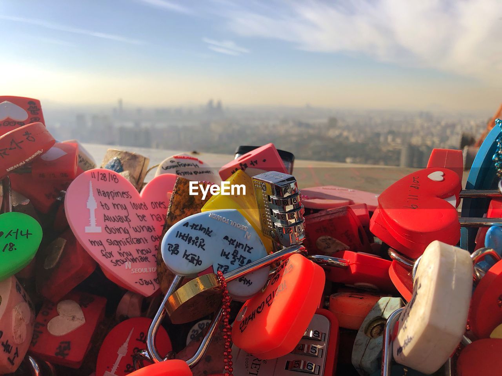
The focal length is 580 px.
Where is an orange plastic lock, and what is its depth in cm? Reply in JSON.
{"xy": [280, 310], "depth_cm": 27.8}
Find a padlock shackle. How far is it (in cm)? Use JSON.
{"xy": [159, 320], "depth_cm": 31.0}
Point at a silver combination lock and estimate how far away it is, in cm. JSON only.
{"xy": [279, 207], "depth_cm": 31.5}
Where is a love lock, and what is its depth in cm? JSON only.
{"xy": [119, 225], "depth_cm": 36.5}
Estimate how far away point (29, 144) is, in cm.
35.7
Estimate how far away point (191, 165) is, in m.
0.455
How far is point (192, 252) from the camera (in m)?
0.313
